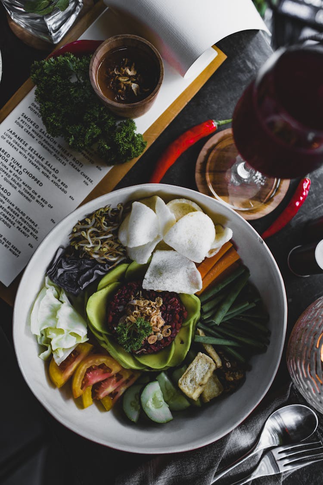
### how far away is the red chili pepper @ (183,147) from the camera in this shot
About 55 cm from the camera.

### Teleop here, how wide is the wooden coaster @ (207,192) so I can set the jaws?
Approximately 9 cm.

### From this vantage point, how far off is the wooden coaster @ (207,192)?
56 cm from the camera.

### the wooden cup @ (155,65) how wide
My estimate is 7 cm.

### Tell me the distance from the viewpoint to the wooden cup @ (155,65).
I'd estimate 51 cm.

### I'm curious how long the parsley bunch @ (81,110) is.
It's about 12 cm long.

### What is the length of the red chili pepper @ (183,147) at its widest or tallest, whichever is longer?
My estimate is 10 cm.

